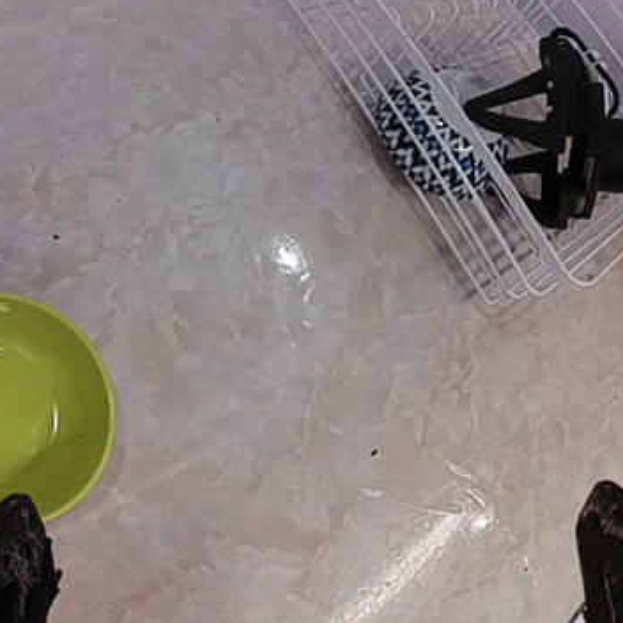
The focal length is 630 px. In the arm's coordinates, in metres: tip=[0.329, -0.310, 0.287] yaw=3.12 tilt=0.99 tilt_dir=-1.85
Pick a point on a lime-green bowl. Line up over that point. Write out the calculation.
Lime-green bowl: pixel (0, 406)
Going straight down, the gripper lands at: (137, 521)
Offset right in the picture ≈ -0.080 m
Offset up in the picture ≈ 0.053 m
Picture right, in the arm's axes = (cos(yaw), sin(yaw)) = (cos(3.12), sin(3.12)) = (-1.000, 0.022)
Picture up, in the arm's axes = (-sin(yaw), cos(yaw)) = (-0.022, -1.000)
Move = offset right * picture right + offset up * picture up = -0.080 * (-1.000, 0.022) + 0.053 * (-0.022, -1.000) = (0.079, -0.055) m
Goal = tip + move = (0.329, -0.310) + (0.079, -0.055) = (0.408, -0.365) m
Distance to move = sqrt(0.079^2 + (-0.055)^2) = 0.096 m
Lined up already (within 0.02 m)? 0.096 >= 0.02, so no
